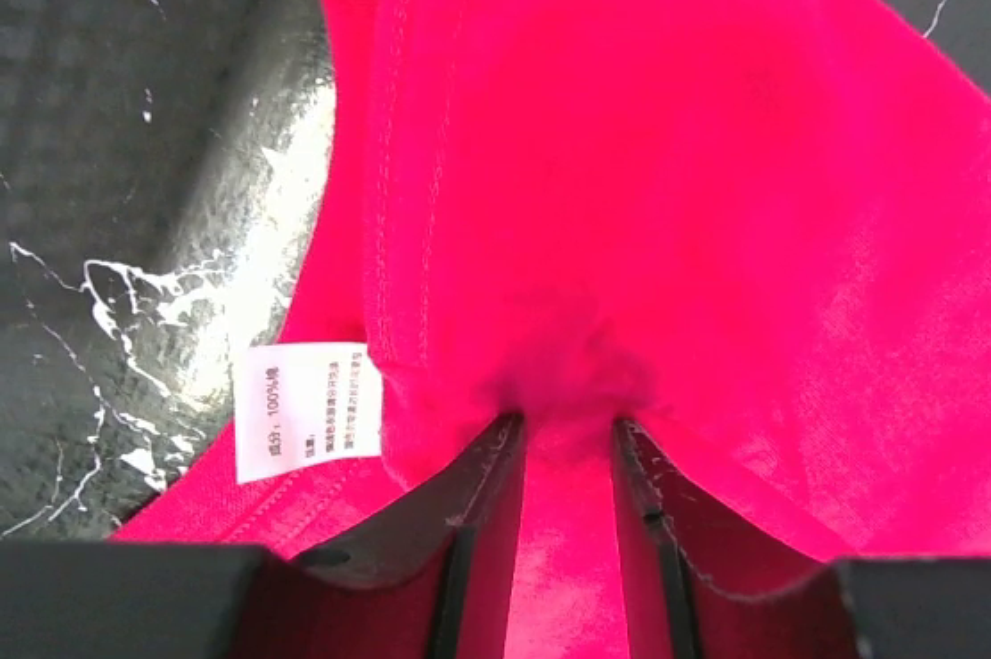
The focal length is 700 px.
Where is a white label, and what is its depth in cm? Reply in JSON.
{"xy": [307, 399], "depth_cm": 13.7}
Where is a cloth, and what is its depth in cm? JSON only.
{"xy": [655, 177], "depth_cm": 13.1}
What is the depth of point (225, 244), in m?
0.13
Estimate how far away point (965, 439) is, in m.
0.15
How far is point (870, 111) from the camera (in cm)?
12.8
